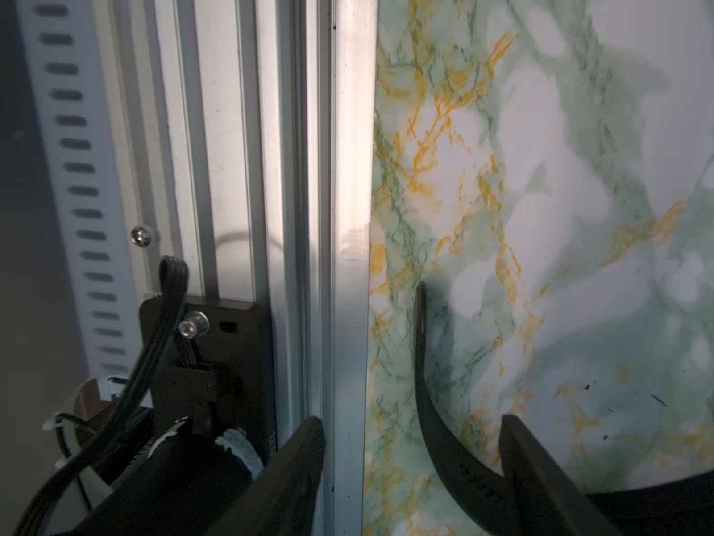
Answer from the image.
<question>How far is the aluminium rail located at (x=283, y=186) beyond where the jaws currently end, along the gripper axis? Round it.</question>
<answer>8 cm ahead.</answer>
<question>How far should you strafe to line up with the aluminium rail located at (x=283, y=186)? Round it.</question>
<answer>Estimate: 6 cm left.</answer>
<question>Does the hand's line of travel pass the inner belt located at (x=420, y=371) at a distance of 1 cm or less?</question>
<answer>no</answer>
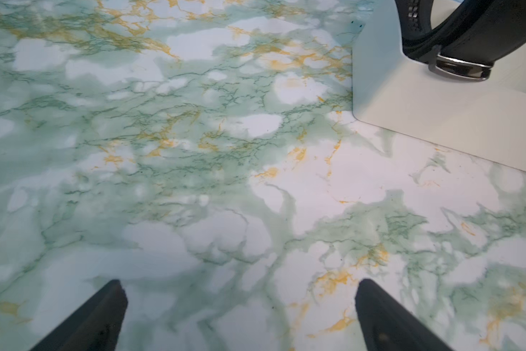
<question>How far is the coil located at (x=475, y=21) beyond where the jaws currently end, along the gripper axis? Round it.</question>
<answer>11 cm ahead.</answer>
<question>How far should you strafe to line up with the metal buckle located at (x=458, y=66)? Round it.</question>
<answer>Estimate: 16 cm right.</answer>
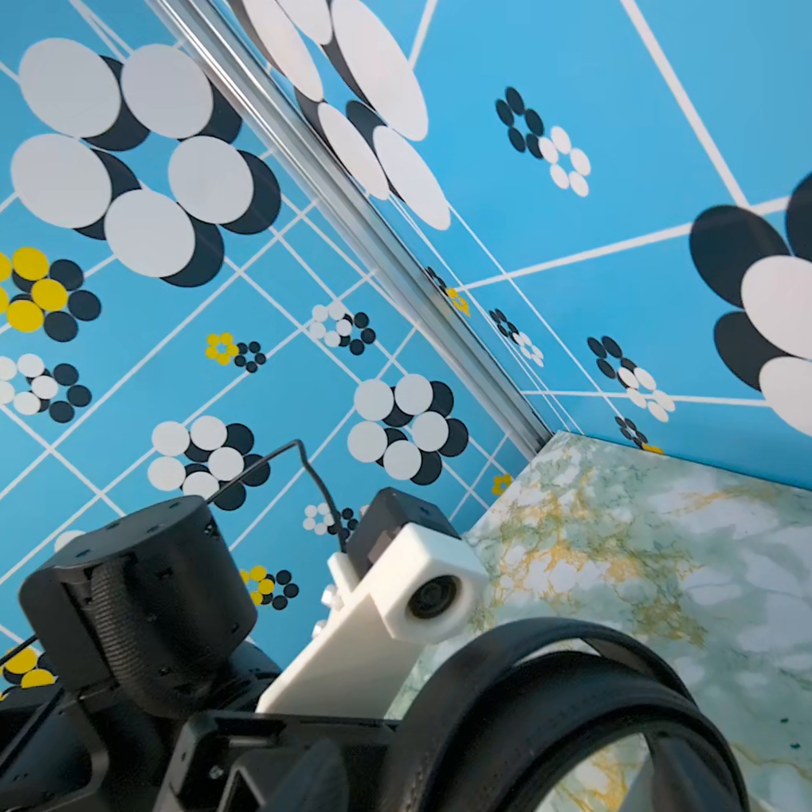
<question>How far is the black coil located at (x=433, y=787) beyond where the jaws currently end, along the gripper axis? Round it.</question>
<answer>2 cm ahead.</answer>
<question>How far should you strafe to line up with the black coil located at (x=433, y=787)? Round it.</question>
<answer>Estimate: 1 cm left.</answer>
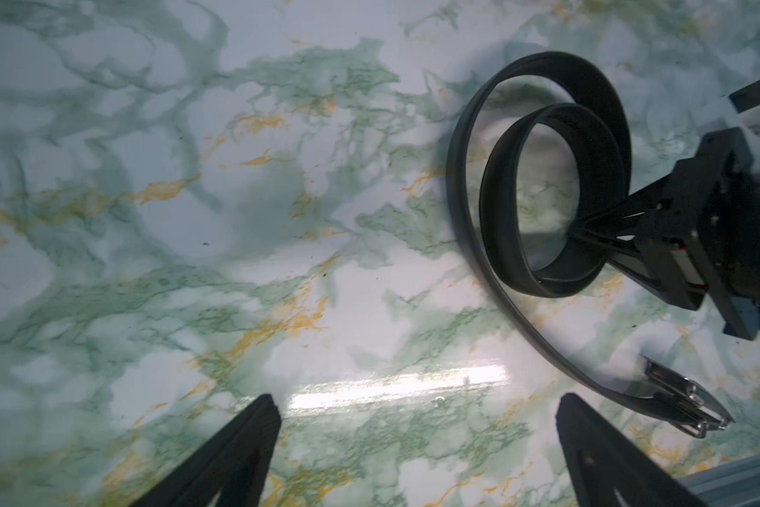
<question>How far is the metal buckle located at (x=685, y=402) beyond where the jaws currently end, along the gripper axis? Round it.</question>
<answer>11 cm ahead.</answer>
<question>How far should you strafe to line up with the metal buckle located at (x=685, y=402)? Round it.</question>
<answer>Estimate: 25 cm right.</answer>
